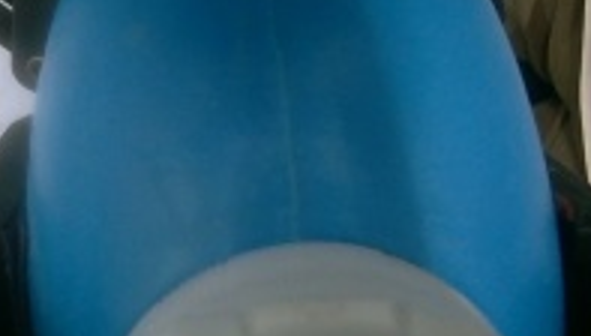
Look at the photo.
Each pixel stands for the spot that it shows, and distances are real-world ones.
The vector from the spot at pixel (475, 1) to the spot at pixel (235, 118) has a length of 3.4 cm.
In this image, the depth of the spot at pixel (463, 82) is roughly 7.8 cm.
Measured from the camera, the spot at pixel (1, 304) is 7.8 cm away.
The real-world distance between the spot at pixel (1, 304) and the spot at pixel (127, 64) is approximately 3.4 cm.
